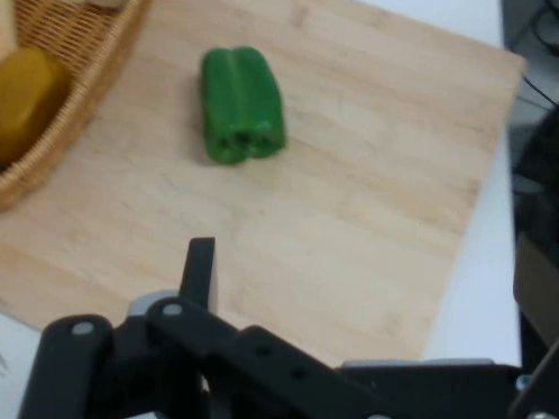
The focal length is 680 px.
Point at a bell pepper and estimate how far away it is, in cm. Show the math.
Position in the image: (245, 127)
Opposite edges: (240, 47), (246, 158)
Span in pixels = sqrt((246 - 240)^2 + (158 - 47)^2) = 111 px
True span: about 8.5 cm
Distance = focal length * true span / span in pixels = 680 * 8.5 / 111 = 52.1 cm
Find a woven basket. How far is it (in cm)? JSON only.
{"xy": [90, 37], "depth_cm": 58.5}
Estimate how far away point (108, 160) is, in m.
0.550
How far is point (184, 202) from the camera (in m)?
0.533
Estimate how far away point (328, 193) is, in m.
0.531
